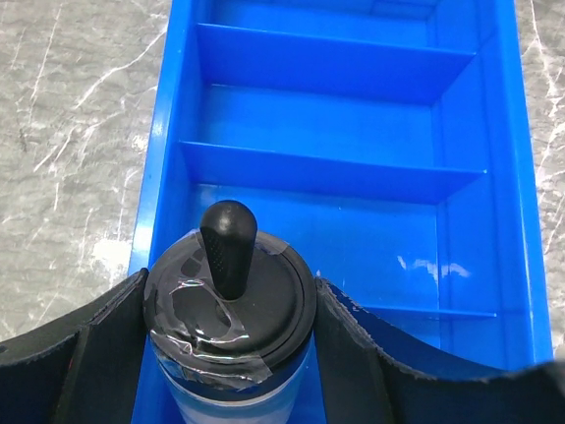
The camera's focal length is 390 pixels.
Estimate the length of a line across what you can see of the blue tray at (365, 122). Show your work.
Physical size: about 20.2 cm
Edges: (142, 184), (534, 184)
Size in the image = 534 - 142 = 392 px
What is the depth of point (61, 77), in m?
0.294
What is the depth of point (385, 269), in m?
0.266
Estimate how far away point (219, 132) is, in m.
0.285
